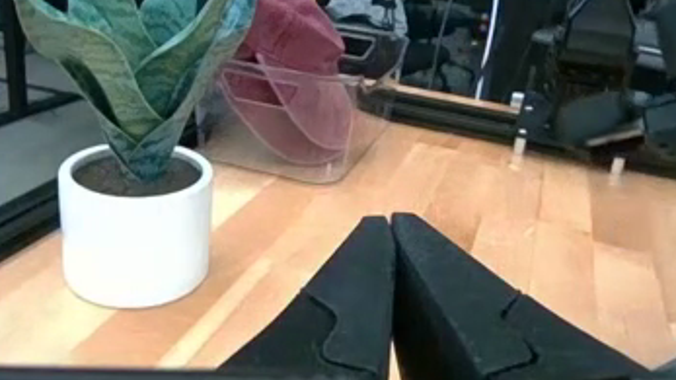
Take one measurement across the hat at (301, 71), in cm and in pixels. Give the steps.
Real span ≈ 13.5 cm
Edges: (267, 146), (327, 17)
Apparent span = sqrt((327 - 267)^2 + (146 - 17)^2) = 142 px
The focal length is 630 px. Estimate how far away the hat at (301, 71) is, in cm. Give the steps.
Depth = focal length * real span / apparent span = 630 * 13.5 / 142 = 59.9 cm
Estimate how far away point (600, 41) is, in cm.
66.6
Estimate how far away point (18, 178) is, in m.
2.388
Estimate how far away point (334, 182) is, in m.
0.587
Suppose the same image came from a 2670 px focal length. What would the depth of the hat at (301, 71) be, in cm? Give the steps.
Depth = focal length * real span / apparent span = 2670 * 13.5 / 142 = 253.8 cm
